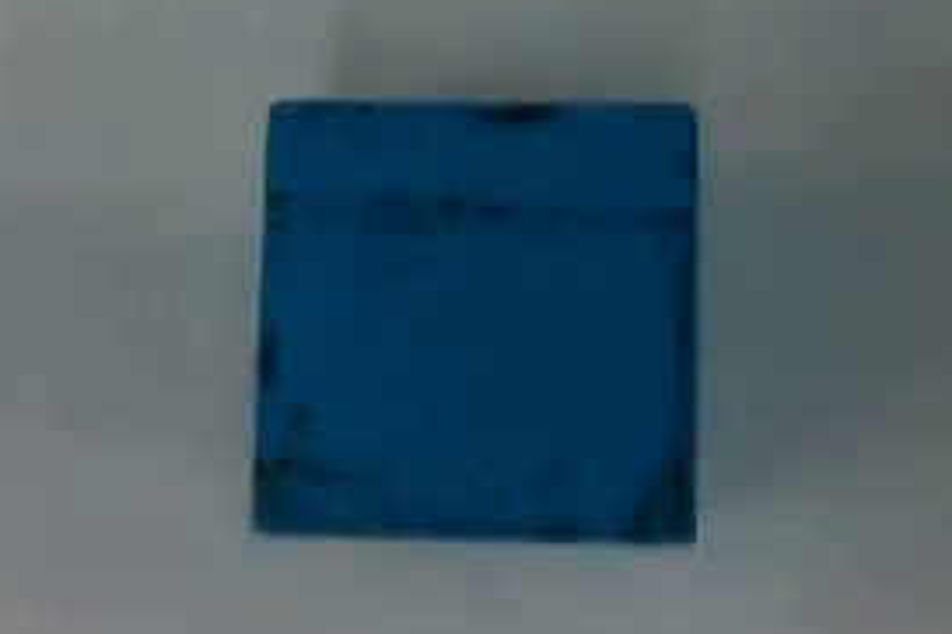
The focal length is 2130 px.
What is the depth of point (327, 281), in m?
0.240
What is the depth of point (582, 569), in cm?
28.2
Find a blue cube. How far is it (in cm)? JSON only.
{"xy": [477, 320], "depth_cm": 23.8}
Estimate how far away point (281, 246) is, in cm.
24.1
